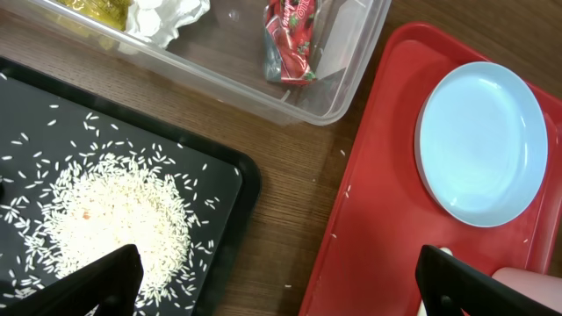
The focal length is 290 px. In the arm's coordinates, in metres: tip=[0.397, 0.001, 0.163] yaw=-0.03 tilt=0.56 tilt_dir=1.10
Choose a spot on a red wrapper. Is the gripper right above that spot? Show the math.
Red wrapper: pixel (290, 13)
Spot straight below the gripper: (232, 203)
Error right in the picture ≈ 0.044 m
Error up in the picture ≈ 0.168 m
Picture right, in the arm's axes = (cos(yaw), sin(yaw)) = (cos(-0.03), sin(-0.03)) = (1.000, -0.030)
Picture up, in the arm's axes = (-sin(yaw), cos(yaw)) = (0.030, 1.000)
Move = error right · picture right + error up · picture up = 0.044 · (1.000, -0.030) + 0.168 · (0.030, 1.000) = (0.049, 0.167) m
Goal = tip + move = (0.397, 0.001) + (0.049, 0.167) = (0.446, 0.168) m
Length of the move = √(0.049² + 0.167²) = 0.174 m
Lined up (within 0.02 m)? 0.174 ≥ 0.02, so no
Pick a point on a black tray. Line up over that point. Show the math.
Black tray: pixel (242, 187)
Spot straight below the gripper: (232, 203)
Error right in the picture ≈ 0.010 m
Error up in the picture ≈ 0.014 m
Picture right, in the arm's axes = (cos(yaw), sin(yaw)) = (cos(-0.03), sin(-0.03)) = (1.000, -0.030)
Picture up, in the arm's axes = (-sin(yaw), cos(yaw)) = (0.030, 1.000)
Move = error right · picture right + error up · picture up = 0.010 · (1.000, -0.030) + 0.014 · (0.030, 1.000) = (0.010, 0.014) m
Goal = tip + move = (0.397, 0.001) + (0.010, 0.014) = (0.407, 0.015) m
Length of the move = √(0.010² + 0.014²) = 0.017 m
Lined up before the move (within 0.02 m)? 0.017 < 0.02, so yes
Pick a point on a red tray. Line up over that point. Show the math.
Red tray: pixel (387, 219)
Spot straight below the gripper: (232, 203)
Error right in the picture ≈ 0.165 m
Error up in the picture ≈ -0.020 m
Picture right, in the arm's axes = (cos(yaw), sin(yaw)) = (cos(-0.03), sin(-0.03)) = (1.000, -0.030)
Picture up, in the arm's axes = (-sin(yaw), cos(yaw)) = (0.030, 1.000)
Move = error right · picture right + error up · picture up = 0.165 · (1.000, -0.030) + (-0.020) · (0.030, 1.000) = (0.164, -0.025) m
Goal = tip + move = (0.397, 0.001) + (0.164, -0.025) = (0.561, -0.024) m
Length of the move = √(0.164² + (-0.025)²) = 0.166 m
Lined up before the move (within 0.02 m)? 0.166 ≥ 0.02, so no
